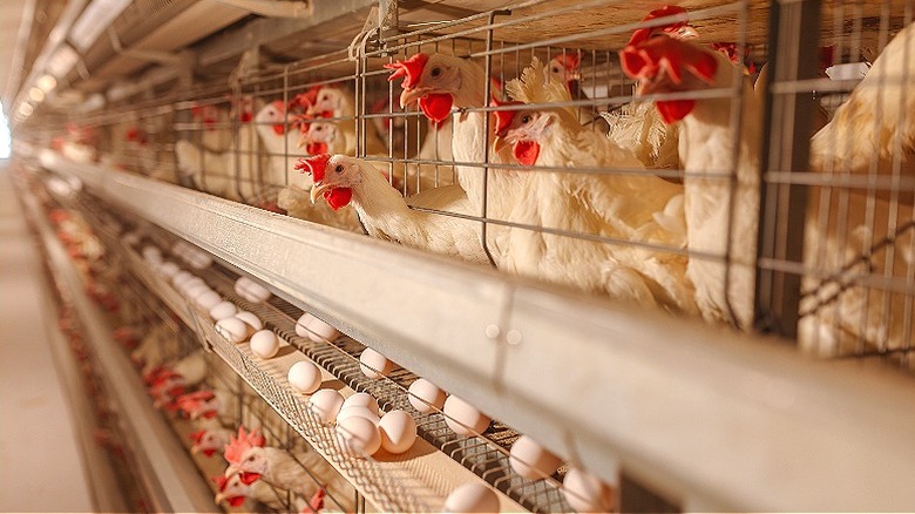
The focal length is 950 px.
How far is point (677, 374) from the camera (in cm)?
47.5
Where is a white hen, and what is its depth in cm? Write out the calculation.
Position in the image: (395, 208)
Edges: (297, 166), (485, 255)
Apparent span = √((485 − 297)² + (255 − 166)²) = 208 px
Physical span ≈ 20.0 cm
Distance from the camera = focal length × physical span ÷ apparent span = 950 × 20.0 ÷ 208 = 91.3 cm
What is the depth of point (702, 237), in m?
0.625
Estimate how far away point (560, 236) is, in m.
0.701
